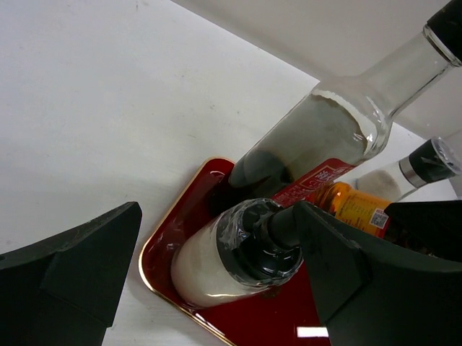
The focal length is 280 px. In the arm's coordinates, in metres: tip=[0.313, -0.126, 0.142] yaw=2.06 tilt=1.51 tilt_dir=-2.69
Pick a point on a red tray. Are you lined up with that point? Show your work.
Red tray: pixel (275, 317)
Spot straight below the gripper: (144, 271)
Gap right in the picture ≈ 0.138 m
Gap up in the picture ≈ -0.025 m
Picture right, in the arm's axes = (cos(yaw), sin(yaw)) = (cos(2.06), sin(2.06)) = (-0.470, 0.883)
Picture up, in the arm's axes = (-sin(yaw), cos(yaw)) = (-0.883, -0.470)
Move = gap right * picture right + gap up * picture up = 0.138 * (-0.470, 0.883) + (-0.025) * (-0.883, -0.470) = (-0.043, 0.134) m
Goal = tip + move = (0.313, -0.126) + (-0.043, 0.134) = (0.270, 0.008) m
Length of the move = sqrt((-0.043)^2 + 0.134^2) = 0.141 m
Lined up (within 0.02 m)? 0.141 >= 0.02, so no
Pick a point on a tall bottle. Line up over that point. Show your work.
Tall bottle: pixel (337, 127)
Spot straight below the gripper: (144, 271)
Gap right in the picture ≈ 0.067 m
Gap up in the picture ≈ 0.060 m
Picture right, in the arm's axes = (cos(yaw), sin(yaw)) = (cos(2.06), sin(2.06)) = (-0.470, 0.883)
Picture up, in the arm's axes = (-sin(yaw), cos(yaw)) = (-0.883, -0.470)
Move = gap right * picture right + gap up * picture up = 0.067 * (-0.470, 0.883) + 0.060 * (-0.883, -0.470) = (-0.084, 0.031) m
Goal = tip + move = (0.313, -0.126) + (-0.084, 0.031) = (0.229, -0.095) m
Length of the move = sqrt((-0.084)^2 + 0.031^2) = 0.090 m
Lined up already (within 0.02 m)? 0.090 >= 0.02, so no
